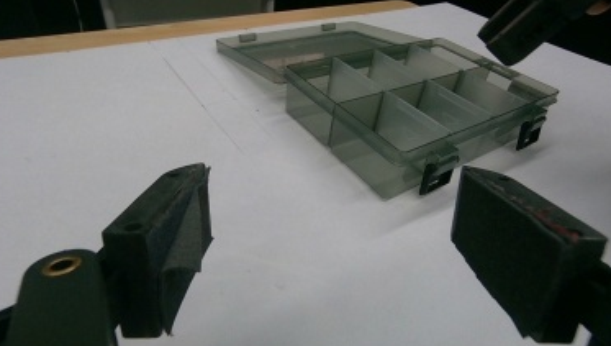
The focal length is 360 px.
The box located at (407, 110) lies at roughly 26cm from the camera.
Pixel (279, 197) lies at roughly 23cm from the camera.
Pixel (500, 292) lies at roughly 8cm from the camera.
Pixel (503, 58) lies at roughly 24cm from the camera.
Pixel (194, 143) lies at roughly 26cm from the camera.
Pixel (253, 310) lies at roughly 17cm from the camera.
